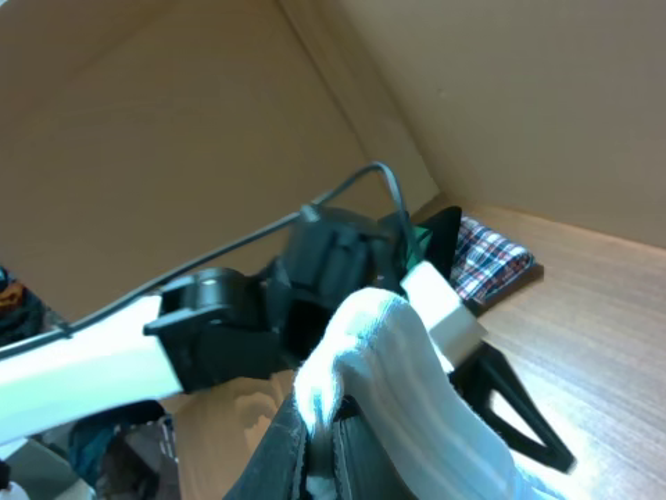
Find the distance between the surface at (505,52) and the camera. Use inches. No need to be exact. Its depth is about 24 inches.
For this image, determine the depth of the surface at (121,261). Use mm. Its depth is about 873 millimetres.
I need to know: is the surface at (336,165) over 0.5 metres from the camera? yep
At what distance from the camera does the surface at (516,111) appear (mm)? That's 667 millimetres.
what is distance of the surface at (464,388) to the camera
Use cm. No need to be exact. 30 centimetres, roughly.
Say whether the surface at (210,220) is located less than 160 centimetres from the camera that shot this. yep
